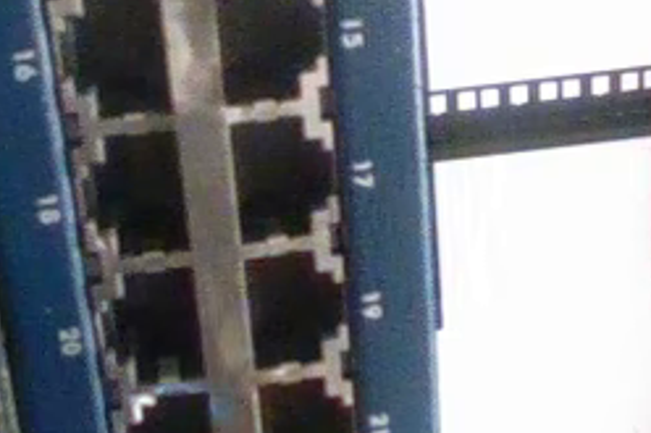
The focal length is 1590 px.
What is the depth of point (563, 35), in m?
2.720
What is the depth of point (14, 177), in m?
0.151
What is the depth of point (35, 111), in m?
0.149
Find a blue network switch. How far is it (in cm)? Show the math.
Position in the image: (124, 56)
Edges: (3, 312), (432, 252)
Size in pixels = √((432 − 3)² + (312 − 252)²) = 433 px
True size ≈ 4.3 cm
Distance from the camera = focal length × true size / size in pixels = 1590 × 4.3 / 433 = 15.8 cm
